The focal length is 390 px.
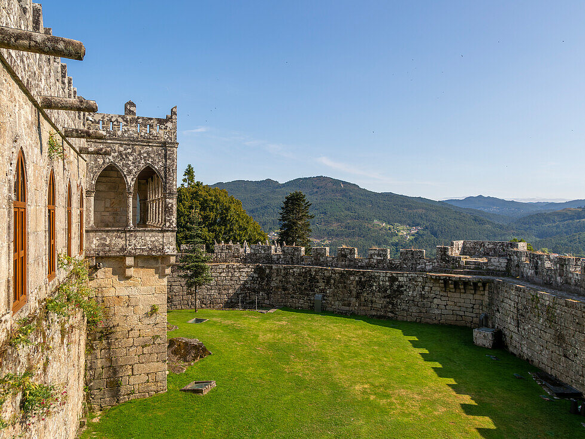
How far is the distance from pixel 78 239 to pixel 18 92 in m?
5.29

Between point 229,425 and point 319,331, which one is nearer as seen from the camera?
point 229,425

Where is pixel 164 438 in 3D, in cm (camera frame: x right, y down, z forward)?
(-272, 469, 833)

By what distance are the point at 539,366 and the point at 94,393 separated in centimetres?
1233

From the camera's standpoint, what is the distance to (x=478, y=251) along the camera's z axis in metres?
18.7

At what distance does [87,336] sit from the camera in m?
9.93

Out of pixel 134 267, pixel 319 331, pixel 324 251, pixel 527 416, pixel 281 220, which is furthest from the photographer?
pixel 281 220

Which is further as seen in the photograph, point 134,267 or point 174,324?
point 174,324

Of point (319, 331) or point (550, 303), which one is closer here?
point (550, 303)

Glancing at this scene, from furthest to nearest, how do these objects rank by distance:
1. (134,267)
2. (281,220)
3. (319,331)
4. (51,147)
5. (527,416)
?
(281,220)
(319,331)
(134,267)
(527,416)
(51,147)

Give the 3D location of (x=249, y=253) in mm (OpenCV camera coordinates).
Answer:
(-2218, 1760, 20269)

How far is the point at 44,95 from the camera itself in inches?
218

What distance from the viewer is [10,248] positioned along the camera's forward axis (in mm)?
4052

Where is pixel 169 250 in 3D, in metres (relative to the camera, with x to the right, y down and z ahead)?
(-3.31, 0.84, 10.46)

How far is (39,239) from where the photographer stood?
533 centimetres

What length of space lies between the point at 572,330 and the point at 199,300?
1513 centimetres

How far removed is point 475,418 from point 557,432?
5.21 feet

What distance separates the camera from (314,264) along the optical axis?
19.4 metres

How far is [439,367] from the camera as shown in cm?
1171

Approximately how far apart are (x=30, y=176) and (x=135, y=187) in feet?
24.0

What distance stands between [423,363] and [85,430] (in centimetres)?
936

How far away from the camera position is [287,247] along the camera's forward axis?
792 inches

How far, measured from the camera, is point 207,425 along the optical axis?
8722 mm
